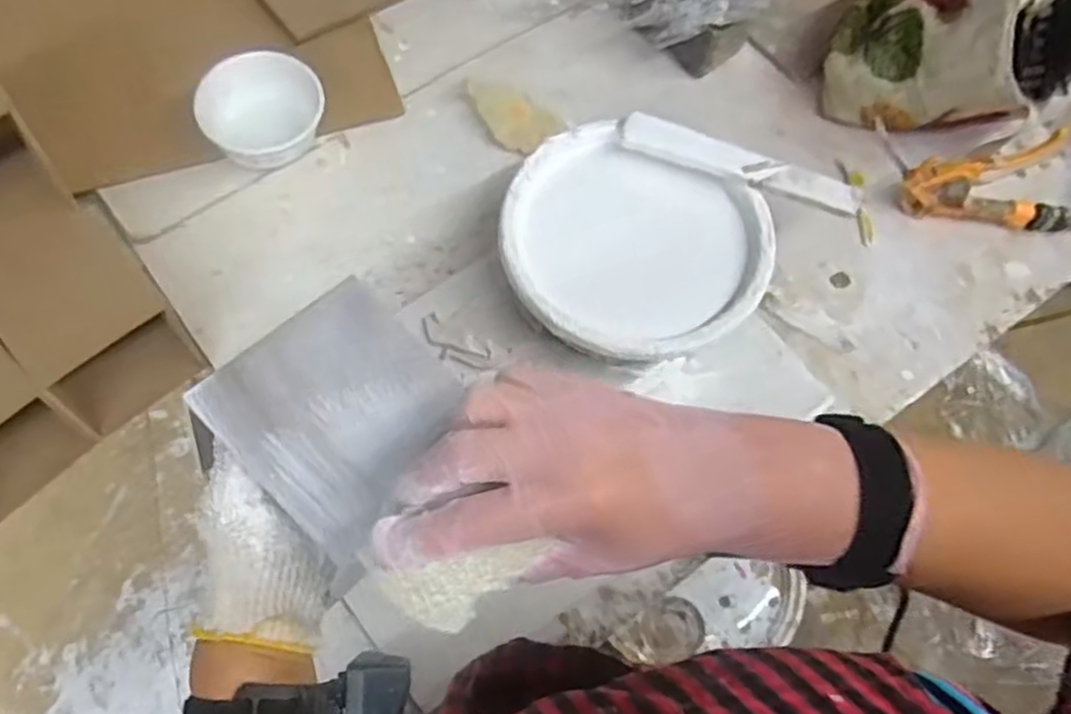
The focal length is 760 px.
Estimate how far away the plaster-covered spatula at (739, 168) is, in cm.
63.2
